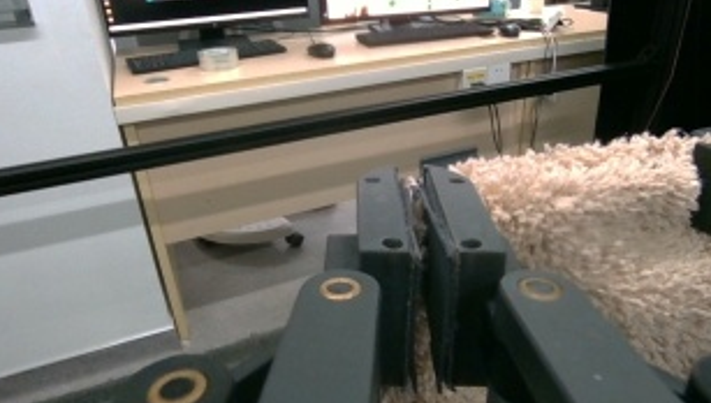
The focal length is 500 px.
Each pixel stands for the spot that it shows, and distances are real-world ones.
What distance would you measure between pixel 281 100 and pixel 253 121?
0.284ft

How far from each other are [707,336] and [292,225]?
188.6 cm

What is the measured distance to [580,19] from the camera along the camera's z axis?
1.797 m

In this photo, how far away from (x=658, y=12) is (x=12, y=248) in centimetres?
168.4

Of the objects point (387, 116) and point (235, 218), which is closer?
point (387, 116)

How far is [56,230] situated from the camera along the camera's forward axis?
3.861 ft

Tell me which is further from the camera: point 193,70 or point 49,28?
point 193,70

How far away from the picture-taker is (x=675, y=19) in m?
1.237

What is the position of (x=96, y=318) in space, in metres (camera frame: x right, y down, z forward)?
(-0.667, 0.300, 1.306)

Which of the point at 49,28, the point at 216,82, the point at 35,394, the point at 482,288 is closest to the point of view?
the point at 482,288

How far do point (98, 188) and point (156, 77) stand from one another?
310 millimetres

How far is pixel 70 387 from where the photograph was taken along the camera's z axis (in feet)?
4.340

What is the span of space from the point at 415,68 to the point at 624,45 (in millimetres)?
577

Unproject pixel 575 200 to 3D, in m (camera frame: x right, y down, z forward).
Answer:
(0.058, 0.000, 0.133)

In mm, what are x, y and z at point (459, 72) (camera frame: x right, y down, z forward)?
(299, -369, 1427)

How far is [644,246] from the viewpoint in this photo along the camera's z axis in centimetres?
13.6

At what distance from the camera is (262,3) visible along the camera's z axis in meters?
1.535

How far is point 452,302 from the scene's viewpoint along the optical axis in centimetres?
7.9

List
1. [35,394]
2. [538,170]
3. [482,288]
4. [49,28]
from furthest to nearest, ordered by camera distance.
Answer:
[35,394]
[49,28]
[538,170]
[482,288]

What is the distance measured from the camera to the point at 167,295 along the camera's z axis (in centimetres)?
137.8

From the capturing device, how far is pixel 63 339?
1.294 m

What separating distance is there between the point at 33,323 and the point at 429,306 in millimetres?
1434

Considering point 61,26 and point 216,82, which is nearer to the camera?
point 61,26
